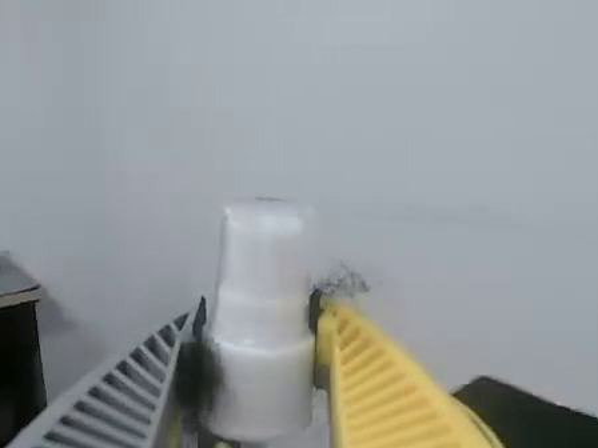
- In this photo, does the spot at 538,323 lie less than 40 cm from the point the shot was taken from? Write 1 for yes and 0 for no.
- 0
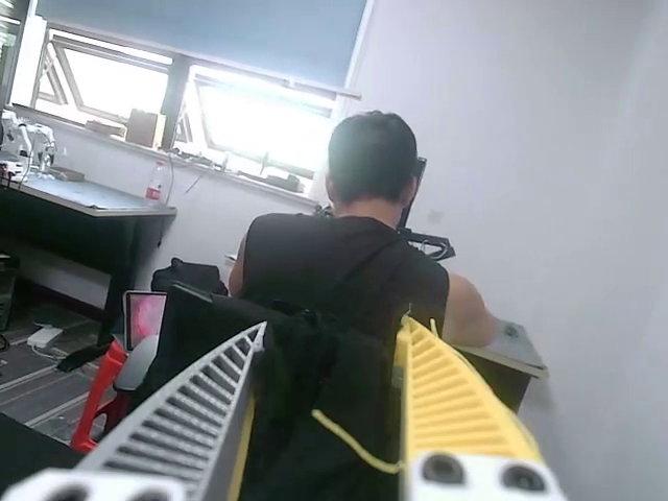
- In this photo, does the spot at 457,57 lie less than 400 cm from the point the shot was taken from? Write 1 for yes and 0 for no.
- 1
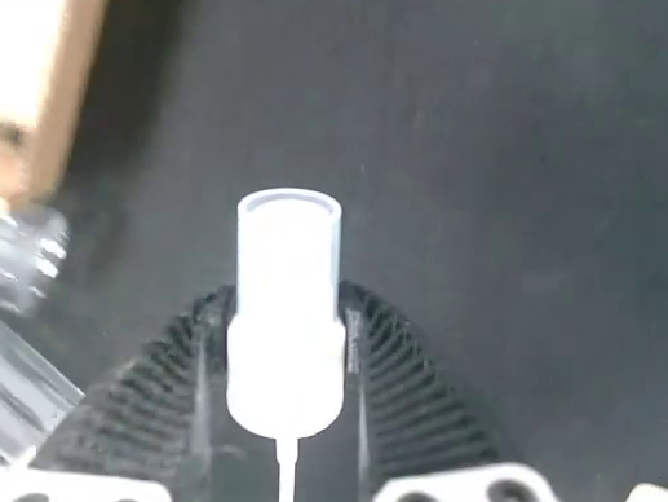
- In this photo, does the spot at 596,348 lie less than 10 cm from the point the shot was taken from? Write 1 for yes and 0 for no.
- 0
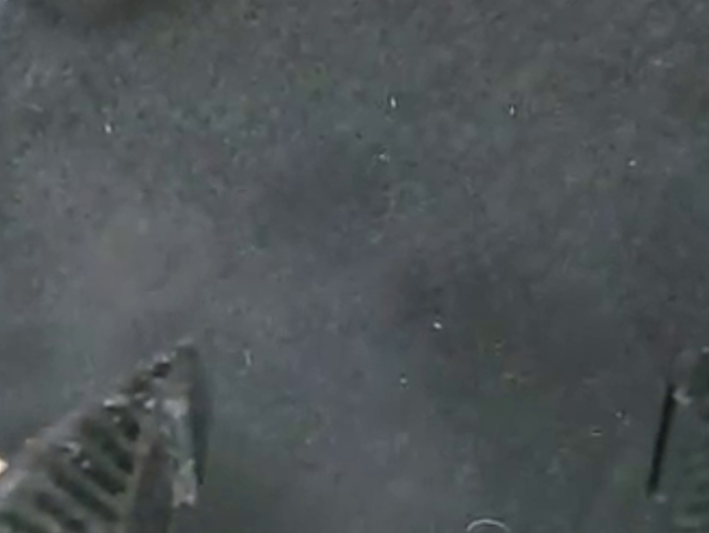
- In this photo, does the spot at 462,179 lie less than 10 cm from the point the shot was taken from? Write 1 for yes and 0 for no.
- 0
